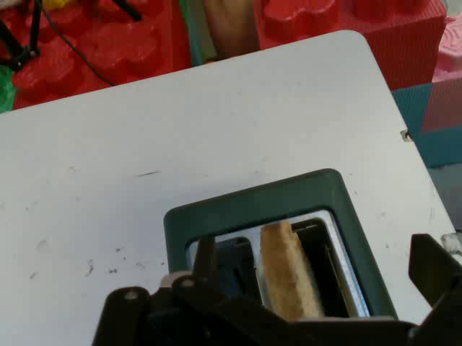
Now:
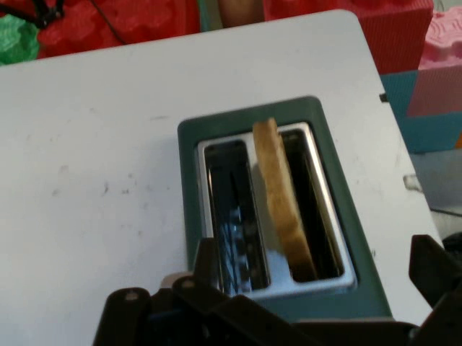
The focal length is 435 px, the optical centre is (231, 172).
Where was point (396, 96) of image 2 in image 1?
[409, 112]
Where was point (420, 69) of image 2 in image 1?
[434, 82]
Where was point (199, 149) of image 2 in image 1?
[192, 251]
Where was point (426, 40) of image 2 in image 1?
[439, 50]
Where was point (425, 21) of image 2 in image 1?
[438, 31]
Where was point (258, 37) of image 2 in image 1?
[254, 70]
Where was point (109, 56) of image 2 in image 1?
[89, 102]
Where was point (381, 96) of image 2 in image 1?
[403, 133]
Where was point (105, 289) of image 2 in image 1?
out of view
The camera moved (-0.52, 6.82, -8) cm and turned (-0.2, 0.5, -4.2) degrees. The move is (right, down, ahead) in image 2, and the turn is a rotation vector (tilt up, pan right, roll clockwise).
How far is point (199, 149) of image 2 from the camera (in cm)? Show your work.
In image 1: (192, 251)
Lens distortion: small
With the camera's turn undone = (192, 251) rotated by (0.2, -0.5, 4.2) degrees = (183, 246)
Disparity in y = 246 - 149 = 97 px
Pixels from centre = 246 - 172 = 74 px
Depth = (focal length × move down - pixels from centre × move ahead) / disparity = (435 × 6.82 - 74 × (-8)) / 97 = (2966.7 - (-592)) / 97 = 3558.7 / 97 = 36.7 cm
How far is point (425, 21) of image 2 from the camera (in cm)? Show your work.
In image 1: (438, 31)
Lens distortion: small
With the camera's turn undone = (438, 31) rotated by (0.2, -0.5, 4.2) degrees = (443, 45)
Disparity in y = 45 - 21 = 24 px
Pixels from centre = 45 - 172 = -127 px
Depth = (focal length × move down - pixels from centre × move ahead) / disparity = (435 × 6.82 - (-127) × (-8)) / 24 = (2966.7 - 1016) / 24 = 1950.7 / 24 = 81.3 cm
